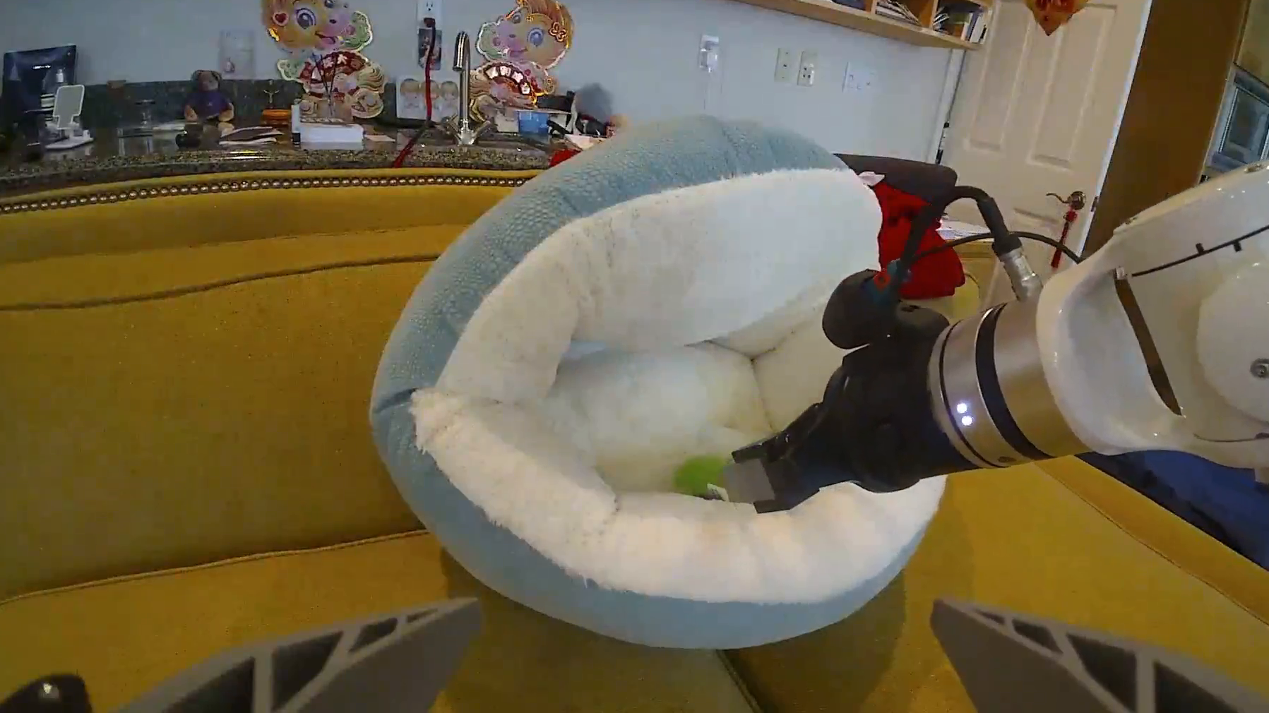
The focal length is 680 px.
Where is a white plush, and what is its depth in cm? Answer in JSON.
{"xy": [652, 335], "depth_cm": 49.8}
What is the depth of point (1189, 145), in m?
2.954
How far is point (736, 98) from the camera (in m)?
2.289
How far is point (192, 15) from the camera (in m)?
1.453
